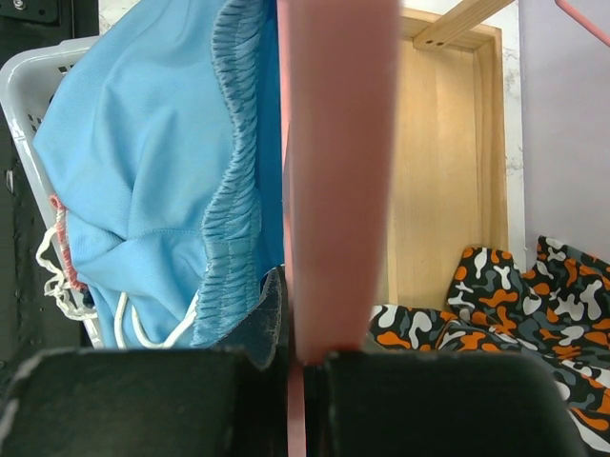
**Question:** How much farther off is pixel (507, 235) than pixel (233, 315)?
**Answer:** Around 42.8 centimeters

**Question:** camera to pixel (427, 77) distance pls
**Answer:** Around 60.8 centimeters

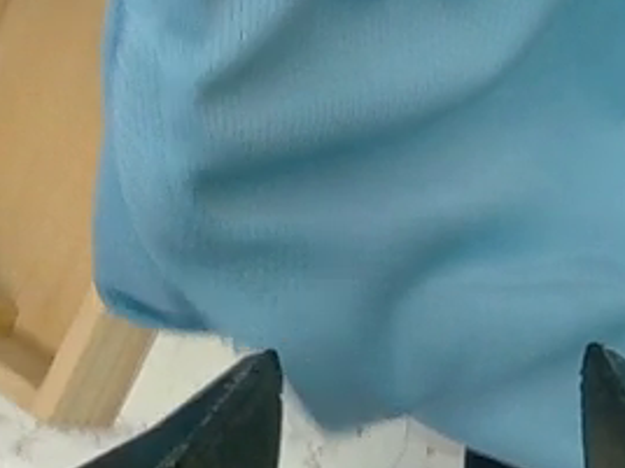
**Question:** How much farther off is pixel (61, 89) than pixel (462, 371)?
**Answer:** Around 37.2 centimeters

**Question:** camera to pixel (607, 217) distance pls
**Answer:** Around 25.2 centimeters

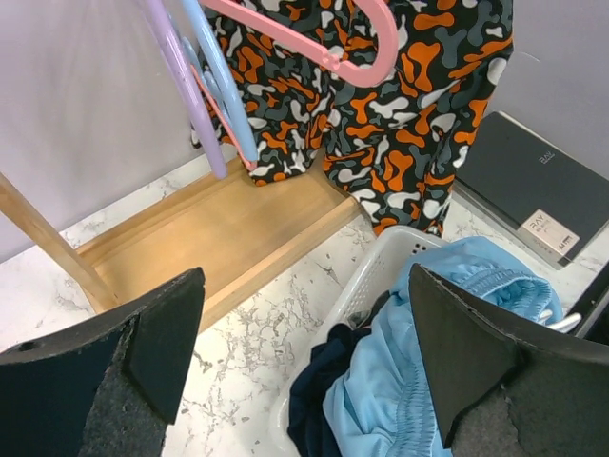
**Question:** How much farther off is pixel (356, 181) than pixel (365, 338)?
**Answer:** Around 24.1 centimeters

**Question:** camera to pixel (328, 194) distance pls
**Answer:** Around 73.3 centimeters

